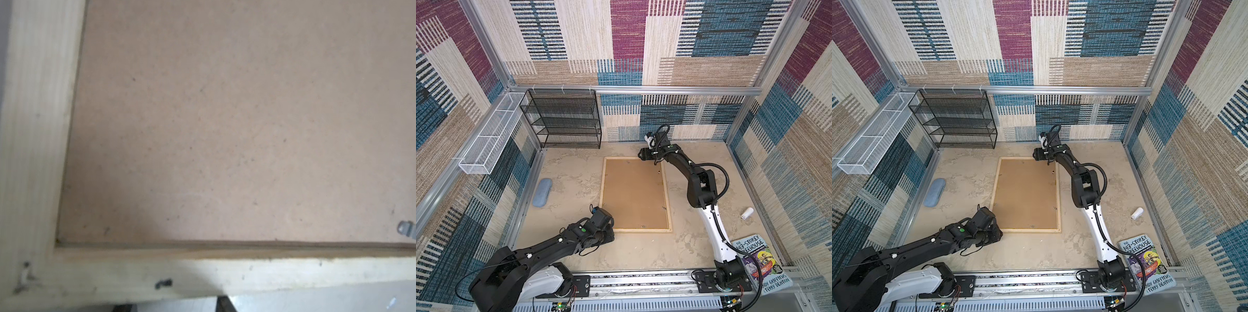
What's the image-vertical offset of the pale wood strip at 53,113 from the gripper's line in the wrist camera?
2.8in up.
Does the pale wood strip at 53,113 lie on the left-hand or right-hand side of the gripper?
For the pale wood strip at 53,113, it's left.
Please tell me the depth of the pale wood strip at 53,113 as seen from the camera.
Its depth is about 2.5in.
